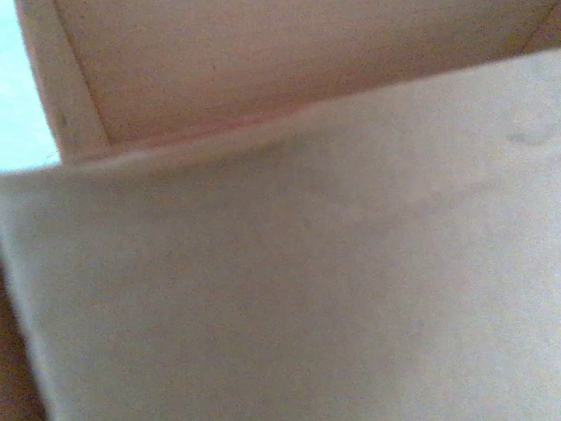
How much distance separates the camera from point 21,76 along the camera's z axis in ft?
0.42

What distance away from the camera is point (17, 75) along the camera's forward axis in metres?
0.13

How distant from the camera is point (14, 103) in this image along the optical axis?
0.13 metres

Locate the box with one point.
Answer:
(307, 263)

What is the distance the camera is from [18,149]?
12.2 cm
